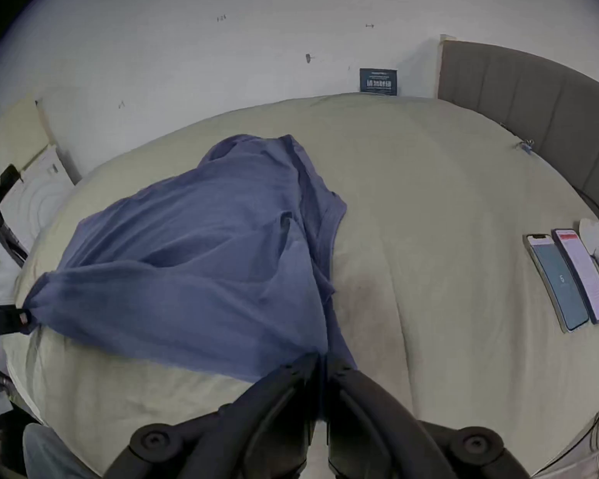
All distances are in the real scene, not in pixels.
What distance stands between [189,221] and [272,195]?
0.375 ft

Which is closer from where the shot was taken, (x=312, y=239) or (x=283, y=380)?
(x=283, y=380)

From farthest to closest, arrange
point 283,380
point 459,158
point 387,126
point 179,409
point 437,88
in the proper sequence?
point 437,88 > point 387,126 > point 459,158 > point 179,409 > point 283,380

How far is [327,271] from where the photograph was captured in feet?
0.672

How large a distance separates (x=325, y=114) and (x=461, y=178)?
42.0 cm

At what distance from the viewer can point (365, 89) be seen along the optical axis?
831mm

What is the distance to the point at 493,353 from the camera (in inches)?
4.69

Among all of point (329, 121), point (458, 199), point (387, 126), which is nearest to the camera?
point (458, 199)

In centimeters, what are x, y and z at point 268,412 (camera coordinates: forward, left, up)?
(5.6, 1.2, -5.5)

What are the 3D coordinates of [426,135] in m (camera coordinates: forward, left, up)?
(0.385, -0.264, 0.230)

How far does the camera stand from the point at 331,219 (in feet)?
0.798

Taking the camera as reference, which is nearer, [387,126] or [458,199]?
[458,199]

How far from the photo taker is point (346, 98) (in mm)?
713

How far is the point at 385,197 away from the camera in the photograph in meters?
0.266

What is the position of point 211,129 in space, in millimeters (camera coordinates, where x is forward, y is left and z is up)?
(660, 307, 377)

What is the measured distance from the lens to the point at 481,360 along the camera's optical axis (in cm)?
12.0

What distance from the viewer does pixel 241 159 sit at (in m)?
0.316

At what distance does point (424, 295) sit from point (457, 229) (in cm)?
10.5

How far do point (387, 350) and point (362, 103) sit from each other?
744mm

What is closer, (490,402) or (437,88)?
(490,402)

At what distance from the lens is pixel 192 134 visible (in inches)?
27.04

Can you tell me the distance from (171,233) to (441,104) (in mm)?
891

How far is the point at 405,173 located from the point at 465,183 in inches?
3.81
